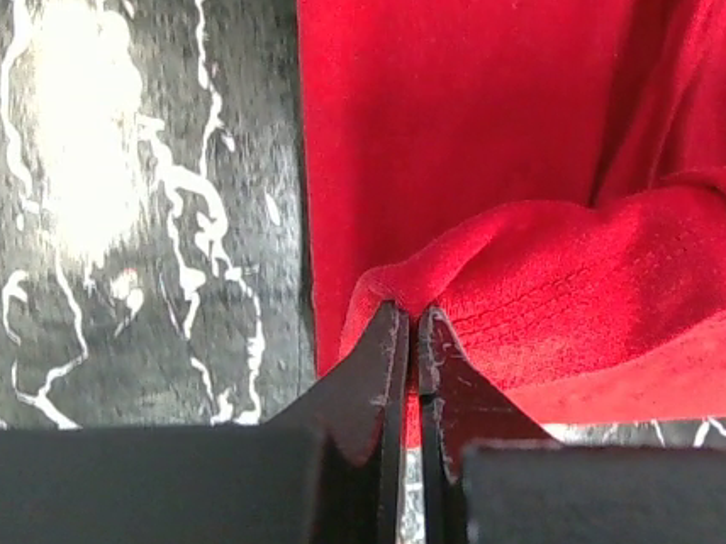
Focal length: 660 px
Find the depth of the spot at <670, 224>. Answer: 15.3cm
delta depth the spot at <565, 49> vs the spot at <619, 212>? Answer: 5.8cm
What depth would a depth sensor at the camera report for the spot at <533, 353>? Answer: 15.0cm
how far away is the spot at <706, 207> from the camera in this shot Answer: 15.6cm
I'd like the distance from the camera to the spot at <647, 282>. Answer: 15.0cm
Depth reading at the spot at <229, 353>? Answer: 26.1cm
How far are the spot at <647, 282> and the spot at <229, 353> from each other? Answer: 16.4cm
